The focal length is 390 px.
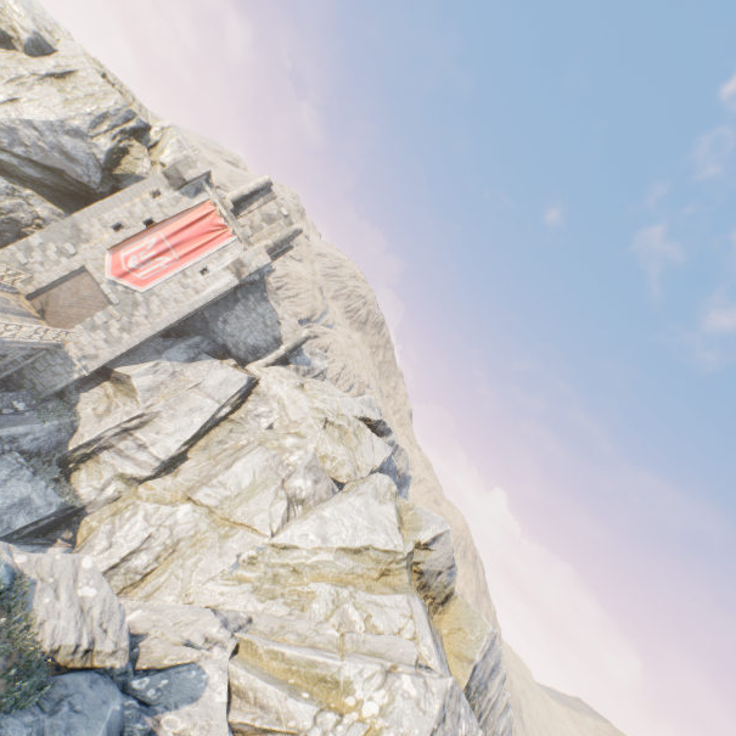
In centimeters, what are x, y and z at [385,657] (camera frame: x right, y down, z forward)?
(66, 1137, 1526)

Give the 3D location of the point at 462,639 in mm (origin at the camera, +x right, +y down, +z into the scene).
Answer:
(5545, 15912, 22713)

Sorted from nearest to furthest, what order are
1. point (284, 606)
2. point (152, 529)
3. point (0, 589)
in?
point (0, 589), point (284, 606), point (152, 529)

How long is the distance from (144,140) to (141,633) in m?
32.9

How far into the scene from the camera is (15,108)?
24880 mm

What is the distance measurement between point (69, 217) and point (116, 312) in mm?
6650

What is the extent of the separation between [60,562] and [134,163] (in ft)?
92.9

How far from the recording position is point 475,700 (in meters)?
21.7

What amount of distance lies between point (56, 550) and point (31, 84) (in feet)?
96.3

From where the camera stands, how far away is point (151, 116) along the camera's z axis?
31.9 meters

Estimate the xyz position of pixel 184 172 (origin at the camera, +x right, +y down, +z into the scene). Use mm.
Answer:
(-13011, -13847, 27772)

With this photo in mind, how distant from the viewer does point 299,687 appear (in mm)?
13052

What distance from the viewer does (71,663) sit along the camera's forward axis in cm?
1067

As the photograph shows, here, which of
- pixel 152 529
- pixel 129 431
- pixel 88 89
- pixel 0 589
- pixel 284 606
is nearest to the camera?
pixel 0 589

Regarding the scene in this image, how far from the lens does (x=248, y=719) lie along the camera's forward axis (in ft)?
39.0

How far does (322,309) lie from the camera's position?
78.4 m

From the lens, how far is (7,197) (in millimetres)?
25640

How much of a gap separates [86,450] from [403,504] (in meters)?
20.4

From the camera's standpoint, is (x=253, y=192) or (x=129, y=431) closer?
(x=129, y=431)

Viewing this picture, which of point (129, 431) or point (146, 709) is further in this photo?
point (129, 431)

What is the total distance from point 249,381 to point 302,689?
21386 millimetres

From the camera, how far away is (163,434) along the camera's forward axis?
86.2 ft
